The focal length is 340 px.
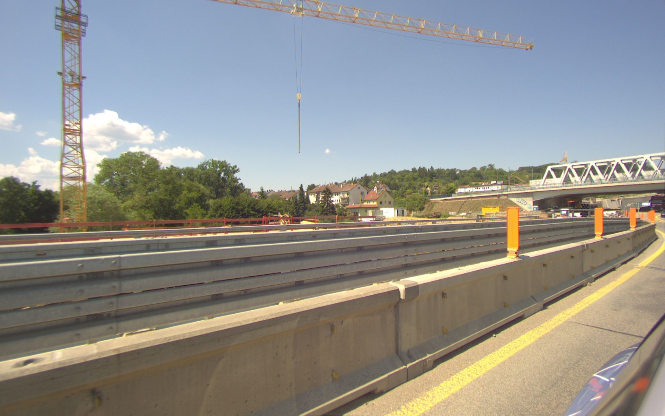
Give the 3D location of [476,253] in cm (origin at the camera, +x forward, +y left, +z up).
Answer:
(659, -285, -90)

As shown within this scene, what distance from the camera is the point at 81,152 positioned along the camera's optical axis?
112 feet

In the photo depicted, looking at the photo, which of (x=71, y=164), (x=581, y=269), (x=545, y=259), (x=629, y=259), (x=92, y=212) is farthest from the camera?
(x=92, y=212)

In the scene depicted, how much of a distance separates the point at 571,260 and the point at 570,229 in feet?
13.7

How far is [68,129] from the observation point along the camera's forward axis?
34.1m

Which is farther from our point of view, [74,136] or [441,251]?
[74,136]

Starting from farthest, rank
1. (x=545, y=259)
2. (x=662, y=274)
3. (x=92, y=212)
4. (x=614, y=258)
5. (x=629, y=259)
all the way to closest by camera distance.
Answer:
(x=92, y=212), (x=629, y=259), (x=614, y=258), (x=662, y=274), (x=545, y=259)

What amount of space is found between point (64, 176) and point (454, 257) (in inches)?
1593

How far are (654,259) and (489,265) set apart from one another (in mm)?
5679

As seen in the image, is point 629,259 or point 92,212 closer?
point 629,259

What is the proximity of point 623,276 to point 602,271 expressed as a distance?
0.48 m

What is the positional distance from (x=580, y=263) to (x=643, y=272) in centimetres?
274

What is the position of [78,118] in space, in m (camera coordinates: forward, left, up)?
(35.10, 25.48, 8.43)

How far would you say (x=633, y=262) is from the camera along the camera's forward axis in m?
9.43

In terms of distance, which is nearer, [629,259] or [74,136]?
[629,259]

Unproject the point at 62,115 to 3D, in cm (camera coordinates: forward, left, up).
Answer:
(3333, 2575, 822)

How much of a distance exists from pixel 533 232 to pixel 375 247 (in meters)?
5.42

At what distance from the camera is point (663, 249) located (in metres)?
12.3

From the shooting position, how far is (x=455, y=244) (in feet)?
19.7

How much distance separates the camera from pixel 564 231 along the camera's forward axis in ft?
30.9

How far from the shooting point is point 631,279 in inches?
281

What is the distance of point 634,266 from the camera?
873 centimetres

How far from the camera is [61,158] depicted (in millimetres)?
33148
